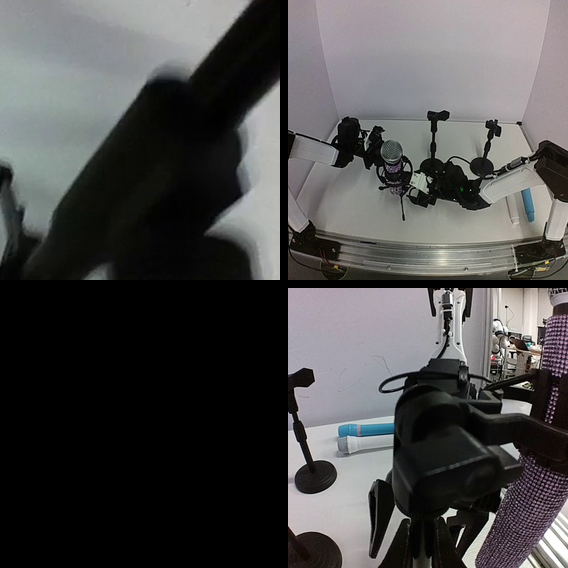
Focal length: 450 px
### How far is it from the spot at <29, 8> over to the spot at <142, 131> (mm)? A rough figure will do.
The actual distance between the spot at <29, 8> and the spot at <142, 131> is close to 331 mm.

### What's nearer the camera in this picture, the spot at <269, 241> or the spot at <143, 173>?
Of the spot at <269, 241> and the spot at <143, 173>, the one in front from the camera's view is the spot at <143, 173>.

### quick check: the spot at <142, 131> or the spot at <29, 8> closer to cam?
Weighing the spot at <142, 131> against the spot at <29, 8> for camera distance, the nearer is the spot at <142, 131>.

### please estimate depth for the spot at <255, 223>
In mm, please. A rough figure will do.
From the viewpoint of this photo, the spot at <255, 223> is 340 mm away.

